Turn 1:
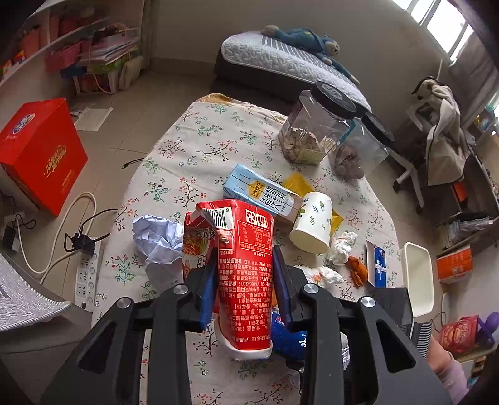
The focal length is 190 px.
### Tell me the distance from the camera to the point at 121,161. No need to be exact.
That's 568 millimeters.

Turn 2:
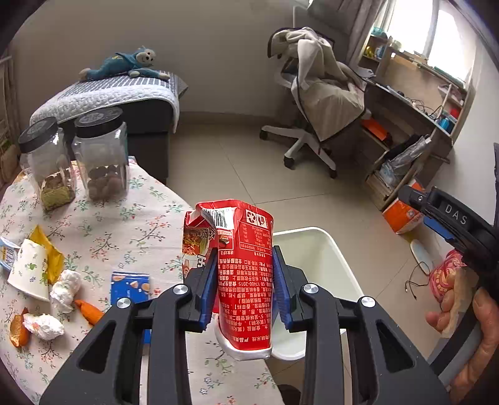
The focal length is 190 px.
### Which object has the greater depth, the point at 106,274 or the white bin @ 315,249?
I'd go with the white bin @ 315,249.

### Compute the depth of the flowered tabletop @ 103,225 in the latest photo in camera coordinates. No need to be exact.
About 268 millimeters.

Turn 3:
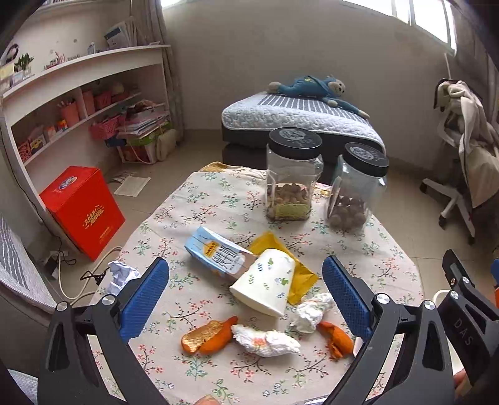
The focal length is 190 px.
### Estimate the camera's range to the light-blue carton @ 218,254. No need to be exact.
Looks like 291 millimeters.

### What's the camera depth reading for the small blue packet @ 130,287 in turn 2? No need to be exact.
About 203 millimeters from the camera.

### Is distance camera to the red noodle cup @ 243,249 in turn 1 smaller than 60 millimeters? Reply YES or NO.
NO

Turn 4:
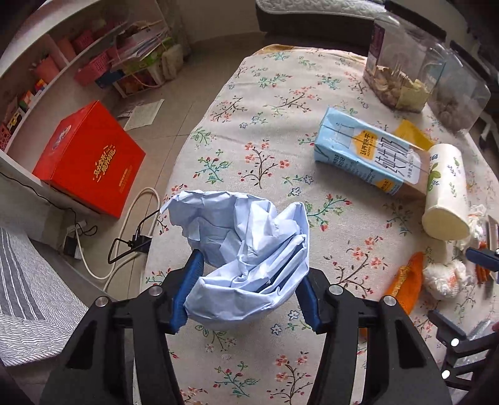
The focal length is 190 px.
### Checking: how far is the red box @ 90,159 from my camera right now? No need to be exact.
It's about 382 millimeters away.

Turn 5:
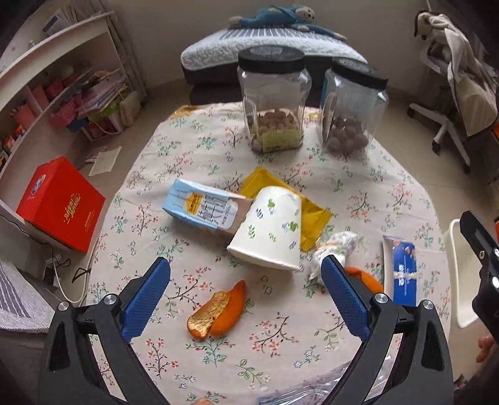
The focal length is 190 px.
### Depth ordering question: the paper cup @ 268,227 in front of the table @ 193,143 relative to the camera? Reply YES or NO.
YES

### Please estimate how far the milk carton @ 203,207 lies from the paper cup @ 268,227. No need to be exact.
About 92 millimeters, straight-line.

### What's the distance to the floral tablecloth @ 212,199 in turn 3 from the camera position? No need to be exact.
That's 432 millimeters.

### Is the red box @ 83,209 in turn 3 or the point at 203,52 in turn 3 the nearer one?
The nearer one is the red box @ 83,209 in turn 3.

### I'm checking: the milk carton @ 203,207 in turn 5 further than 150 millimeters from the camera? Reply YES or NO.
YES

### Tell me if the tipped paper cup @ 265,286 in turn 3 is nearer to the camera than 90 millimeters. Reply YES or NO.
NO

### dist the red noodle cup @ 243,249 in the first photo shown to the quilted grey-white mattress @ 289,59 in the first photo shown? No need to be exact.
620 millimeters

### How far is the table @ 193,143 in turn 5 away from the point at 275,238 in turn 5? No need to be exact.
The distance is about 252 millimeters.

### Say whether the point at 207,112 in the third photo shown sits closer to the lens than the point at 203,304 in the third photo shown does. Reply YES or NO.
NO

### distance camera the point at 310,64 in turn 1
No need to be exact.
Approximately 480 millimeters.

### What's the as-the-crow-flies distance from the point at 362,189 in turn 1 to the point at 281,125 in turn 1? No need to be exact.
The distance is about 262 millimeters.

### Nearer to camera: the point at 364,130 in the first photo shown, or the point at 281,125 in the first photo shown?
The nearer one is the point at 364,130 in the first photo shown.

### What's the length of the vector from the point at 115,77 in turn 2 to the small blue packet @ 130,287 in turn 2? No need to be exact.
818 millimeters or so.

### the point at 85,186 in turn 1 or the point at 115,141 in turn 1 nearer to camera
Closer: the point at 85,186 in turn 1

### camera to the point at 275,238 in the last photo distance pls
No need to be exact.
It's roughly 184 millimeters from the lens.

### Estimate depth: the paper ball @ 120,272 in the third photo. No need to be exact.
Its depth is about 246 millimeters.

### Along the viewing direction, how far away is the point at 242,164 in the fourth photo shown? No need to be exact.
Approximately 194 millimeters.

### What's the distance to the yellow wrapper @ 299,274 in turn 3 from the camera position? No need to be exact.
It's about 279 millimeters away.

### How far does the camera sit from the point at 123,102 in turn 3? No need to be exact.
Maybe 939 millimeters.

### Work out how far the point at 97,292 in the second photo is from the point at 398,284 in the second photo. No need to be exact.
Straight line: 1117 millimeters.

